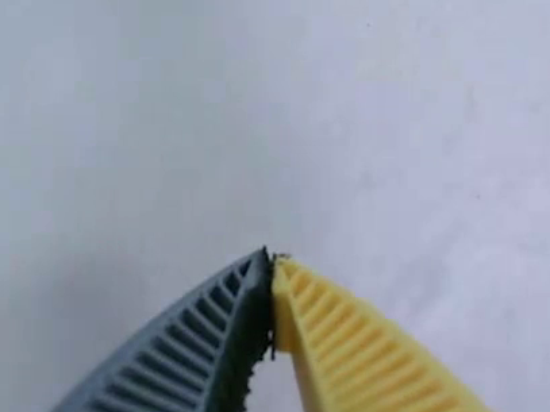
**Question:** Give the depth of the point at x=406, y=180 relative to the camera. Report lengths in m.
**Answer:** About 0.195m from the camera.

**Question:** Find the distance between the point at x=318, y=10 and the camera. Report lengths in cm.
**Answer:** Around 21.7cm.

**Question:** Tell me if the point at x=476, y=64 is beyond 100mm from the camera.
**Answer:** yes

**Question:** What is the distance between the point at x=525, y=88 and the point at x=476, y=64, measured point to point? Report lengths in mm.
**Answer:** Around 18mm, point to point.

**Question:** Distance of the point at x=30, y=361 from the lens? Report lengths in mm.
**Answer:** Roughly 186mm from the viewpoint.

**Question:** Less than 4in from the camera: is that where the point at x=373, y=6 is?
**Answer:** no

